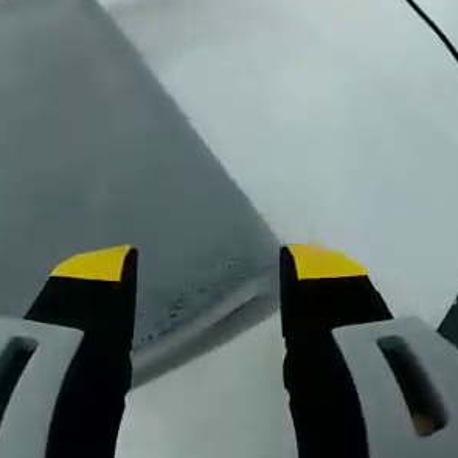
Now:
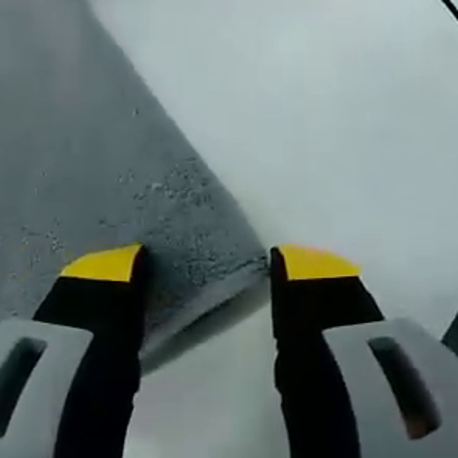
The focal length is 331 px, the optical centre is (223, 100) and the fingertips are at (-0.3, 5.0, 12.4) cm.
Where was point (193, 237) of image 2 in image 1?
[215, 245]
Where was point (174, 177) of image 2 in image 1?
[202, 192]
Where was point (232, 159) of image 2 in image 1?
[256, 179]
